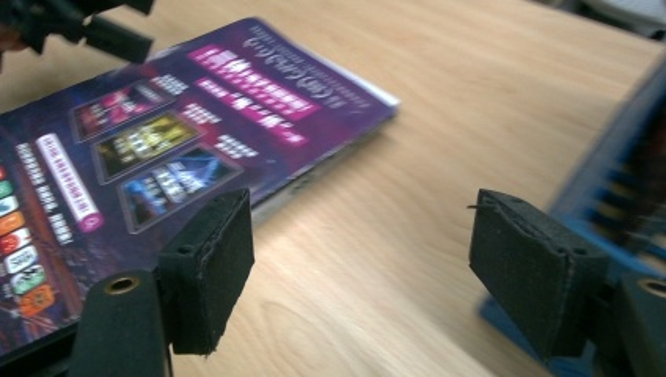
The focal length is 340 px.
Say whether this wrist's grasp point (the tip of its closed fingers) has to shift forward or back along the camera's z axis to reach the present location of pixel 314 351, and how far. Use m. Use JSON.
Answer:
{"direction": "forward", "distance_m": 0.063}

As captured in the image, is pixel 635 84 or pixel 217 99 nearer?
pixel 217 99

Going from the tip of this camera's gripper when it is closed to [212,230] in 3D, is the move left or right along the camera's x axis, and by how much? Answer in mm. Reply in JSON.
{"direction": "left", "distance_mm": 35}

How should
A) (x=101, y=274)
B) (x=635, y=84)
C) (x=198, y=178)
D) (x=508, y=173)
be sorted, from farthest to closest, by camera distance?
1. (x=635, y=84)
2. (x=508, y=173)
3. (x=198, y=178)
4. (x=101, y=274)

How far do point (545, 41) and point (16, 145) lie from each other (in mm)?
476

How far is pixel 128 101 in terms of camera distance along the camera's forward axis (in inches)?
10.19

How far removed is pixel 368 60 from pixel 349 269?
222 mm

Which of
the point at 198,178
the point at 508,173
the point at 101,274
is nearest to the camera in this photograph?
the point at 101,274

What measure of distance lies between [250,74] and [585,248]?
264mm

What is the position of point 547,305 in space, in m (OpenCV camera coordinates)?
(0.044, 0.024, 0.070)

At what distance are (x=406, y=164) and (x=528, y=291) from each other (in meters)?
0.183

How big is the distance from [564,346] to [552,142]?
244mm

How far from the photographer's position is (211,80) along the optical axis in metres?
0.274

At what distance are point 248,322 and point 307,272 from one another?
0.042 m

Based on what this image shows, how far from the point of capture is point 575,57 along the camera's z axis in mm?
341

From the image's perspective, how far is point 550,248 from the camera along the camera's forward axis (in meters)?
0.069

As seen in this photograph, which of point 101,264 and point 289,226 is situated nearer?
point 101,264

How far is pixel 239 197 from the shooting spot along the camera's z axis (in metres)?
0.093

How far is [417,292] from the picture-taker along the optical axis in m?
0.194

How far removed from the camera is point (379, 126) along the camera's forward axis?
0.249 meters

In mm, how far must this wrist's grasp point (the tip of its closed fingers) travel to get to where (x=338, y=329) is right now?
98

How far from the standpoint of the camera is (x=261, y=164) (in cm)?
22.1

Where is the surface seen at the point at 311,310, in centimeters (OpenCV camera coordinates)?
(-1.1, 6.7, 18.8)

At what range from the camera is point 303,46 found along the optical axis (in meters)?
0.353

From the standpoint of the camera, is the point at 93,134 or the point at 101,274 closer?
the point at 101,274

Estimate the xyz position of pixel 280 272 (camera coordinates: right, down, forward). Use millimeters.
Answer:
(-31, 50, 201)

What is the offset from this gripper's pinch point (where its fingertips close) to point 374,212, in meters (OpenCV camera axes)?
(0.019, 0.010, 0.115)
